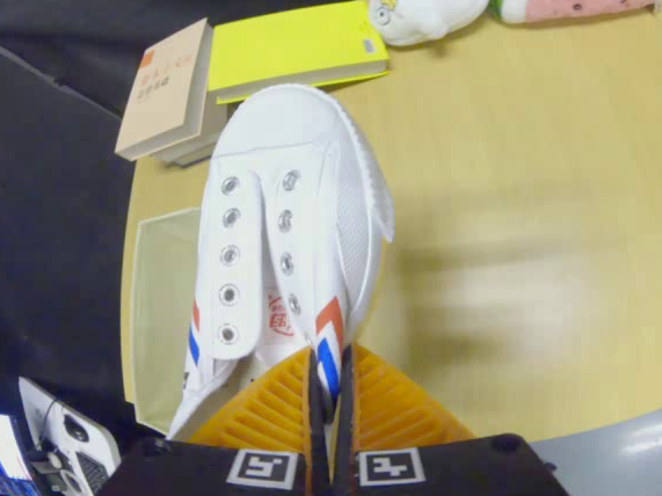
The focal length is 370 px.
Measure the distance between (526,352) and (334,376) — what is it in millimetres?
300

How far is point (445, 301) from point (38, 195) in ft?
2.845

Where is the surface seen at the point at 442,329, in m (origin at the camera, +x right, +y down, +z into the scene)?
(0.118, 0.104, 0.382)

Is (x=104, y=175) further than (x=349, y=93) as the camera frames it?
Yes

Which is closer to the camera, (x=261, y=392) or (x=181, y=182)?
(x=261, y=392)

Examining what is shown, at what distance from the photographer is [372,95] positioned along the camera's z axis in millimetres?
485

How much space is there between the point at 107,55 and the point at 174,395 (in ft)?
2.684

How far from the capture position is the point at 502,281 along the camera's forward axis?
364 millimetres

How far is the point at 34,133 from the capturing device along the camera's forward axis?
0.627 meters

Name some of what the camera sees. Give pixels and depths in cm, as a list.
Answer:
- counter (599, 165): 33.0 cm

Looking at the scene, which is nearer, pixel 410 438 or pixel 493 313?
pixel 410 438

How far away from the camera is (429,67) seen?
17.88 inches

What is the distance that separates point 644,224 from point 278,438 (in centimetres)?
41.1

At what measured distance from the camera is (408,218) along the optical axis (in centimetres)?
42.8

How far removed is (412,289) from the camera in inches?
16.07

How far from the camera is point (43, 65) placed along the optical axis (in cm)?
59.1

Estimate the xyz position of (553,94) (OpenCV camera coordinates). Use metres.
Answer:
(0.281, -0.208, 0.367)

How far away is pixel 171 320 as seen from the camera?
1.278ft
